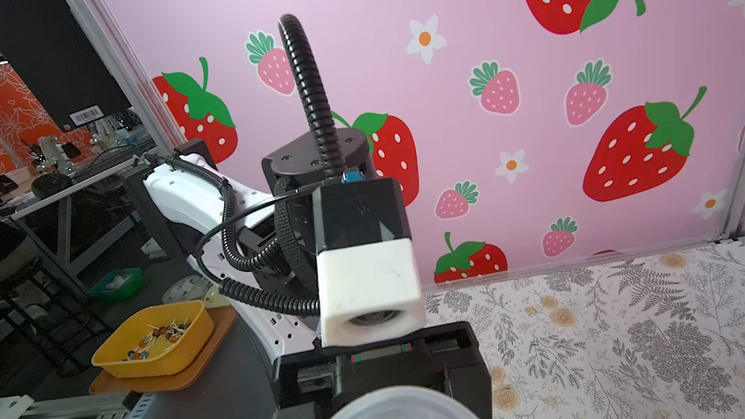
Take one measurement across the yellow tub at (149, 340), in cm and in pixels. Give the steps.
Physical span ~ 26.5 cm
Edge pixels: (98, 349), (213, 334)
Span in the image = sqrt((213 - 98)**2 + (349 - 334)**2) = 116 px
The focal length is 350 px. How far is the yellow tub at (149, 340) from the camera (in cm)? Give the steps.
Distance from the camera = focal length * physical span / span in the image = 350 * 26.5 / 116 = 80.0 cm
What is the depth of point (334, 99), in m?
0.623
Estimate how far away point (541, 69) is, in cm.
57.8
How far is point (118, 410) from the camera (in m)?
0.731
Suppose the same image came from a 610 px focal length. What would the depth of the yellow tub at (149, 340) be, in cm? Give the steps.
Distance from the camera = focal length * physical span / span in the image = 610 * 26.5 / 116 = 139.4 cm
